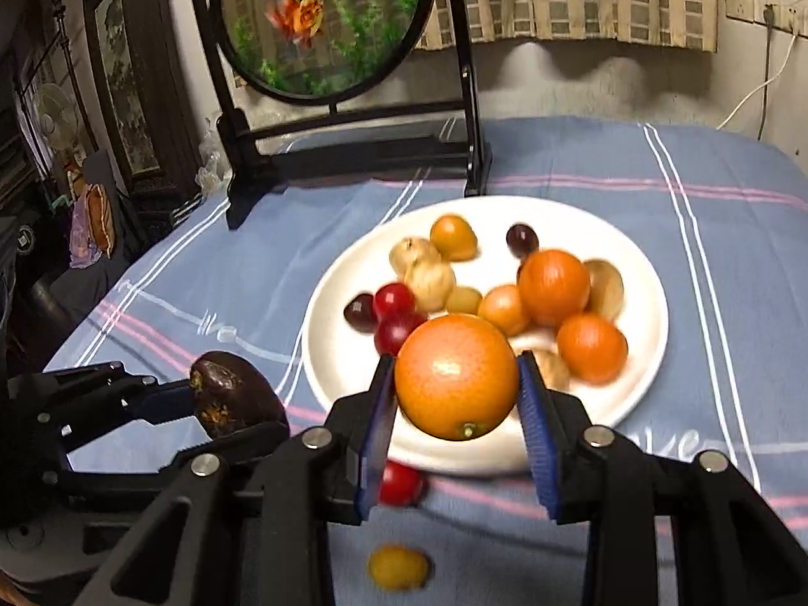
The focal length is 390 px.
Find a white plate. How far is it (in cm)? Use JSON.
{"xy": [339, 355], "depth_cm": 26.0}
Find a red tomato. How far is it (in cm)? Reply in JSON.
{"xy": [402, 488], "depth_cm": 17.5}
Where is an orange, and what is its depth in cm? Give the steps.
Pixel: (456, 367)
Edges: (456, 314), (456, 440)
Size in pixels = 440 − 314 = 126 px
Real size ≈ 3.6 cm
Distance from the camera = focal length × real size / size in pixels = 390 × 3.6 / 126 = 11.1 cm
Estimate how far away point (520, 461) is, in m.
0.169
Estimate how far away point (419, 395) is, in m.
0.100
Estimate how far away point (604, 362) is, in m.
0.204
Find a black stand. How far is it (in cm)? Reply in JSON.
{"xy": [413, 146], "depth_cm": 44.6}
